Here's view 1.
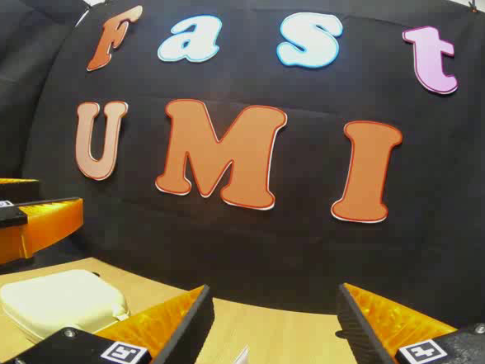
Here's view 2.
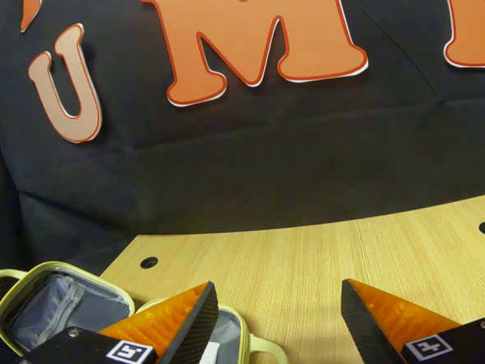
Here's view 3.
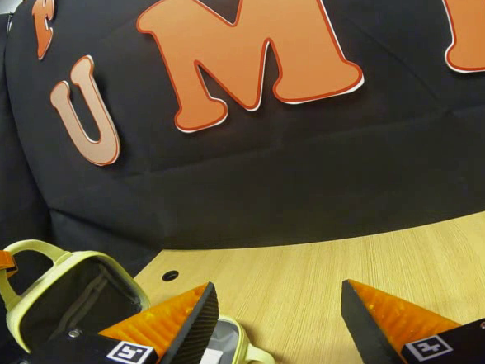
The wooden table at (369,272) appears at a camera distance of 44.6cm.
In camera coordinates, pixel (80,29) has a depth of 45.2cm.
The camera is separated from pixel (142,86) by 47.3cm.
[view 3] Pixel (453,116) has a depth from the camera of 33.2cm.
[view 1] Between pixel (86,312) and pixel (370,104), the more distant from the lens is pixel (370,104).
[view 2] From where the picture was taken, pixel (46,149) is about 58.9cm away.
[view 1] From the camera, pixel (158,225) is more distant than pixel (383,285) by 13.8cm.
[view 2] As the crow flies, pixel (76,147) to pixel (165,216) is 30.3cm.
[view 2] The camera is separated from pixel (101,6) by 36.0cm.
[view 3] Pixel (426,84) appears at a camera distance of 32.0cm.
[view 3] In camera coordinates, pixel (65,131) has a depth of 61.8cm.
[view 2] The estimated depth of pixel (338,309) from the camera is 37.3cm.
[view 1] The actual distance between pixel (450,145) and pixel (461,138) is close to 4.7cm.
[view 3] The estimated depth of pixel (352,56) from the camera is 33.5cm.
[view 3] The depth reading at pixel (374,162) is 42.8cm.
